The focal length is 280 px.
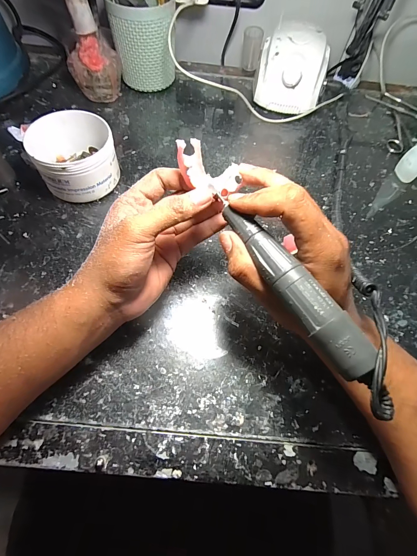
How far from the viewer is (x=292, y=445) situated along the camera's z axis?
0.242 metres

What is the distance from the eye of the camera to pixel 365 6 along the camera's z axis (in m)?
0.410

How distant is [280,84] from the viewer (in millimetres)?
420

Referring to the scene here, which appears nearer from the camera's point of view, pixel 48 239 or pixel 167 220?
pixel 167 220

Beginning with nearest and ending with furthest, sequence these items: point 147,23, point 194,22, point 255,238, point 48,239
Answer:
point 255,238
point 48,239
point 147,23
point 194,22

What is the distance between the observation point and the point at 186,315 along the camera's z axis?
0.948ft

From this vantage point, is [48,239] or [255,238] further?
[48,239]

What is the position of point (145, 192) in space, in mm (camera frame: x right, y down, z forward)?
(-55, -74, 246)

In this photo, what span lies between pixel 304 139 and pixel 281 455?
1.373ft

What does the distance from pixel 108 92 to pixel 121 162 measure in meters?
0.142

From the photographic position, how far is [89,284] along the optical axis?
0.694 feet

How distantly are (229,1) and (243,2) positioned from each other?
0.075ft

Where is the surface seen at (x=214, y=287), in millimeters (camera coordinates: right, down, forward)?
(6, 10, 305)

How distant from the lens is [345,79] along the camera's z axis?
49.8 cm

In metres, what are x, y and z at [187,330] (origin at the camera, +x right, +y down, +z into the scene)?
(-0.021, 0.052, 0.282)

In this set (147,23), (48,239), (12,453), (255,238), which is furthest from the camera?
(147,23)

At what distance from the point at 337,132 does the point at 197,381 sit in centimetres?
43.0

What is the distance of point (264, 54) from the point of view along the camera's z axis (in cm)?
43.2

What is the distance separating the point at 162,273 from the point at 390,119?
0.480 metres

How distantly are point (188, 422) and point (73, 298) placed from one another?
0.465ft

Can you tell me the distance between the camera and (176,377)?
259mm

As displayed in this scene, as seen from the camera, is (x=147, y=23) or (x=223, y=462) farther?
(x=147, y=23)

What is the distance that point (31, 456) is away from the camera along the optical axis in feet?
0.741
